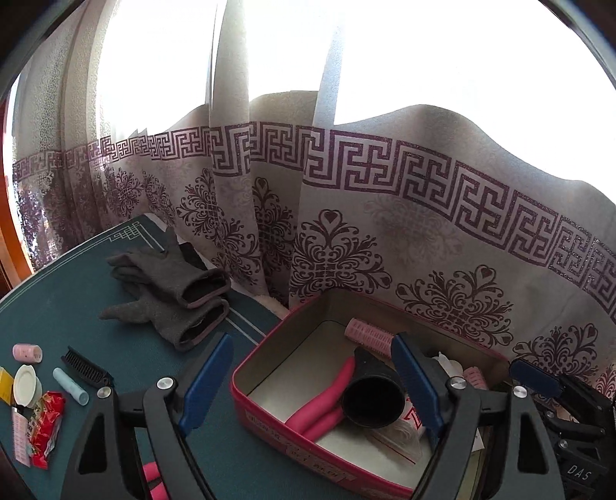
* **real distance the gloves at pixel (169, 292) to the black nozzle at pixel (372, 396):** 23 centimetres
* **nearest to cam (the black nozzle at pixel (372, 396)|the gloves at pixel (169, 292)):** the black nozzle
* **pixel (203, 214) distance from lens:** 37 centimetres
